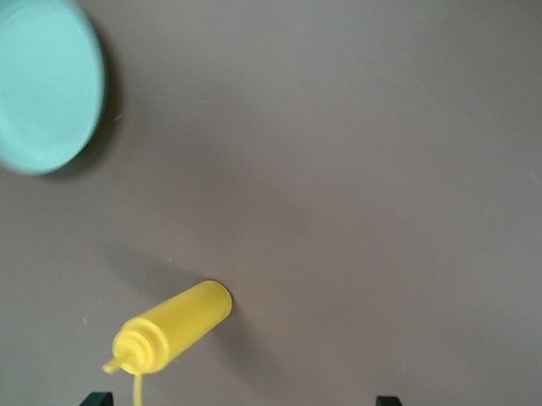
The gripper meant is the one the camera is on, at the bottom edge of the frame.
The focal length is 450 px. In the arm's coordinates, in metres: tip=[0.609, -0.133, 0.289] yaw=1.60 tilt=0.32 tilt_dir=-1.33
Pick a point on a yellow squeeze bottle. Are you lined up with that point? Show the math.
Yellow squeeze bottle: pixel (155, 336)
Spot straight below the gripper: (355, 252)
Gap right in the picture ≈ -0.138 m
Gap up in the picture ≈ -0.048 m
Picture right, in the arm's axes = (cos(yaw), sin(yaw)) = (cos(1.60), sin(1.60)) = (-0.029, 1.000)
Picture up, in the arm's axes = (-sin(yaw), cos(yaw)) = (-1.000, -0.029)
Move = gap right × picture right + gap up × picture up = -0.138 × (-0.029, 1.000) + (-0.048) × (-1.000, -0.029) = (0.052, -0.137) m
Goal = tip + move = (0.609, -0.133) + (0.052, -0.137) = (0.661, -0.270) m
Length of the move = √(0.052² + (-0.137)²) = 0.147 m
Lined up (within 0.02 m)? 0.147 ≥ 0.02, so no
